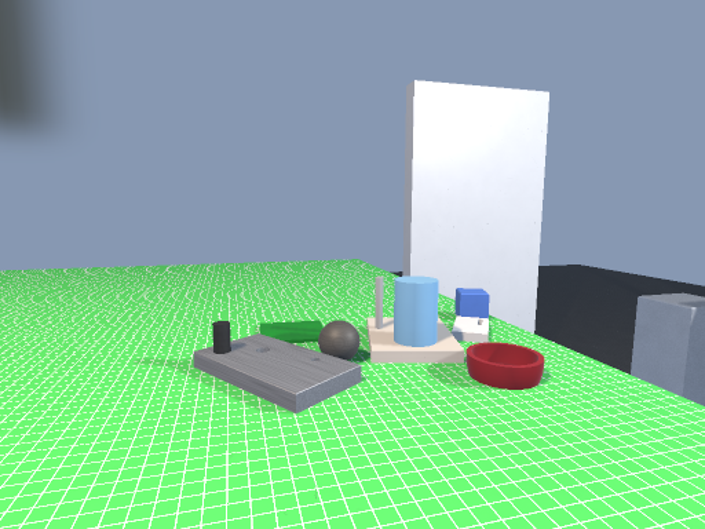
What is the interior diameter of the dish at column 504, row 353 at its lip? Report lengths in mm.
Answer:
55
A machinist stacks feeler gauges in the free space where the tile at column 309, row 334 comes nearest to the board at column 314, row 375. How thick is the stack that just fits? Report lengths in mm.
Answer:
6
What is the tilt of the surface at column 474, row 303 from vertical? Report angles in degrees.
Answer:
0
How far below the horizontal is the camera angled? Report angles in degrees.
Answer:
8
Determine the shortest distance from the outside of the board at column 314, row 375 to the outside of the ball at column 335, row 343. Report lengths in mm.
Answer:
5
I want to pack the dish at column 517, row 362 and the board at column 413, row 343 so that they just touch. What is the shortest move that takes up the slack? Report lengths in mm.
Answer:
8
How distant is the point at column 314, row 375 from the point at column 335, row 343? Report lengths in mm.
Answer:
55
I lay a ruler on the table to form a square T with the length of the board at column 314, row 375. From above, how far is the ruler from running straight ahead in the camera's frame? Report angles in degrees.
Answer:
40
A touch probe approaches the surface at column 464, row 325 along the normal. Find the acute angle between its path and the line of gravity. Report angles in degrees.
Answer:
1
